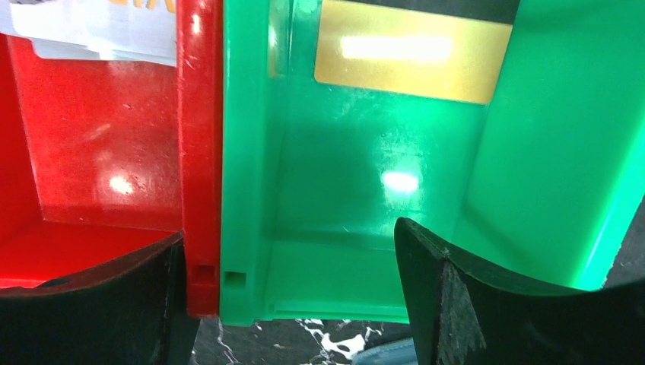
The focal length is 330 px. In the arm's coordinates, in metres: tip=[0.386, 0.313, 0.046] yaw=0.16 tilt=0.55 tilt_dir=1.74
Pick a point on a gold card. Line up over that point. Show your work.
Gold card: at (395, 49)
Going straight down, the gripper lands at: (307, 202)
Gap right in the image ≈ 0.041 m
Gap up in the image ≈ 0.076 m
Image right, in the arm's axes = (cos(yaw), sin(yaw)) = (cos(0.16), sin(0.16)) = (0.987, 0.159)
Image up, in the arm's axes = (-sin(yaw), cos(yaw)) = (-0.159, 0.987)
Move = gap right × image right + gap up × image up = 0.041 × (0.987, 0.159) + 0.076 × (-0.159, 0.987) = (0.028, 0.082) m
Target = tip + move = (0.386, 0.313) + (0.028, 0.082) = (0.414, 0.395) m
Length of the move = √(0.028² + 0.082²) = 0.087 m
Already lined up (within 0.02 m)? 0.087 ≥ 0.02, so no
